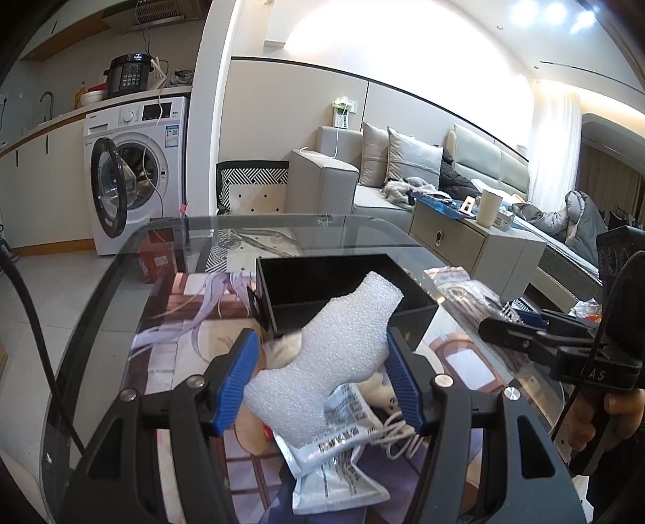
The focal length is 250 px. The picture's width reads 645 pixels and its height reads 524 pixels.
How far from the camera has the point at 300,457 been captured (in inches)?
5.68

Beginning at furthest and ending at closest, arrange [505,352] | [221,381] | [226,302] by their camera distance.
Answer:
[226,302] → [505,352] → [221,381]

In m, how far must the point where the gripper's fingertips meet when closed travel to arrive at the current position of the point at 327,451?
0.107

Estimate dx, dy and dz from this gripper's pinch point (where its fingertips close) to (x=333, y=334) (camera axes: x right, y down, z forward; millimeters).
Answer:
(6, -5, -23)

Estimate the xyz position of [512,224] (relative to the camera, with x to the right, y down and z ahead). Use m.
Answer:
(1.008, -0.230, 1.003)

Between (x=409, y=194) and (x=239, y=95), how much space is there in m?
1.302

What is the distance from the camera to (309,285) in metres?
0.317

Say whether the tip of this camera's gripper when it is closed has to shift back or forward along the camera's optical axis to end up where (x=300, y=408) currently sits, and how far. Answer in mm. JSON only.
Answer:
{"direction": "back", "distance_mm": 37}

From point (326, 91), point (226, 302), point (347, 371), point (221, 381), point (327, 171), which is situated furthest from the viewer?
point (326, 91)

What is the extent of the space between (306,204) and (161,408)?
4.275 ft

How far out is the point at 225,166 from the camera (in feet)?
5.034

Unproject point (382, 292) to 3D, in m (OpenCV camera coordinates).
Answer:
(0.033, 0.013, 0.129)

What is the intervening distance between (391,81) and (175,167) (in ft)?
5.690

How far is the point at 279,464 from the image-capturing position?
0.495 feet

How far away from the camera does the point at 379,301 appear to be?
12.2cm

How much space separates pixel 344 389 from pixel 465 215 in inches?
35.16

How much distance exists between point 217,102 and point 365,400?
4.624ft

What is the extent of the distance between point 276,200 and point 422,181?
3.502 feet

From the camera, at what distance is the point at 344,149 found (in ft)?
5.292

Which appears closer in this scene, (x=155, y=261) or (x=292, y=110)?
(x=155, y=261)

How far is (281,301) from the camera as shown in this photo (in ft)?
1.031

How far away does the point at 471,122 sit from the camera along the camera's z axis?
6.188ft

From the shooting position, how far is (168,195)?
3.411 ft

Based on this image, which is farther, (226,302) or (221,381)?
(226,302)

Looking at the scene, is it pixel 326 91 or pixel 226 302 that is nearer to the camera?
pixel 226 302

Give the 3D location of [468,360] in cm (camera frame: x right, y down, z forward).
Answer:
(19.6, 12.3, 27.1)

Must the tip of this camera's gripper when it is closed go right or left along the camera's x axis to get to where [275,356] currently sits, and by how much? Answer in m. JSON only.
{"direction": "left", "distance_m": 0.033}
